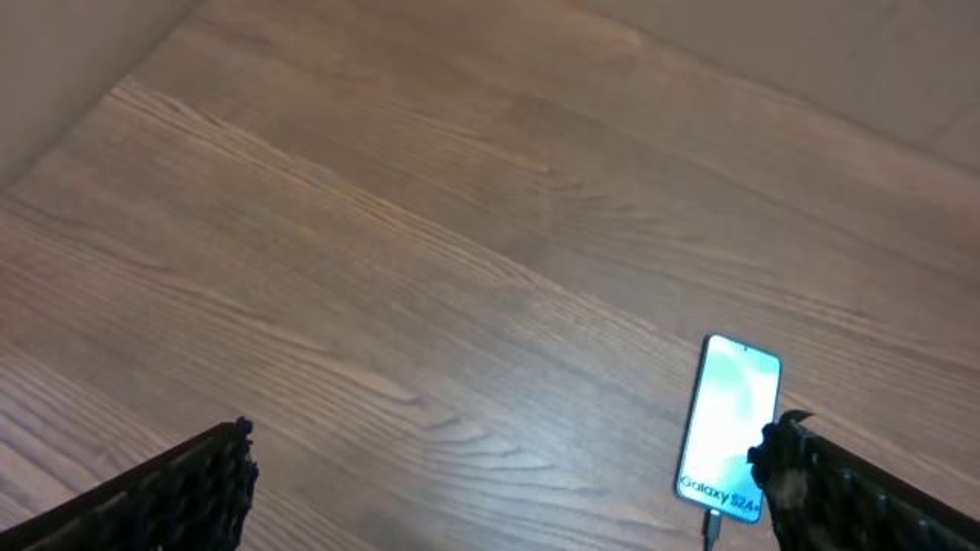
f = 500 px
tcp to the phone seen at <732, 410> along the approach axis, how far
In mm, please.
291
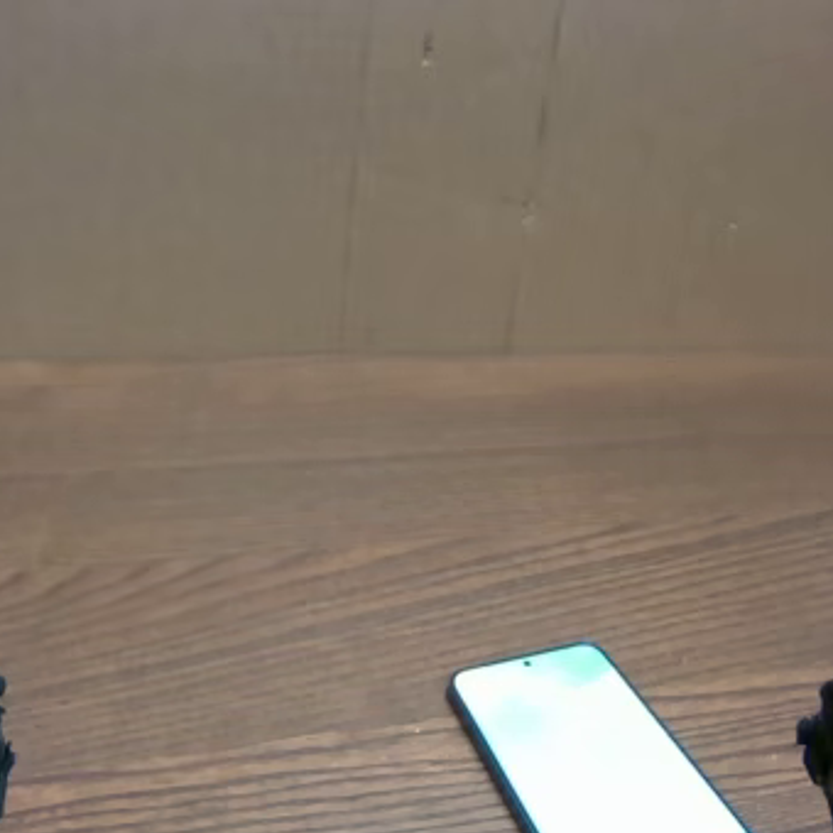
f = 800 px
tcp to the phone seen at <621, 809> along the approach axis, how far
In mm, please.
131
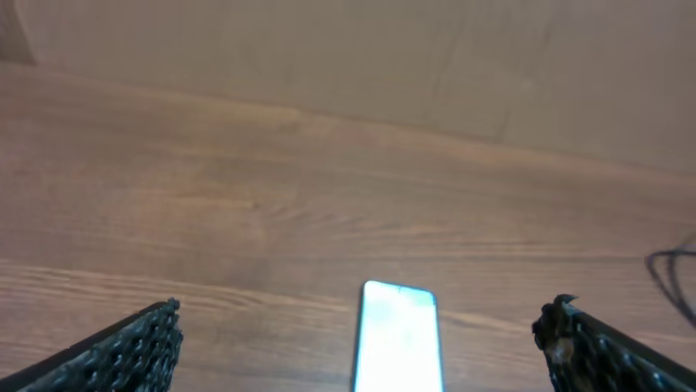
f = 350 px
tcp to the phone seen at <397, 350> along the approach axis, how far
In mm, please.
156
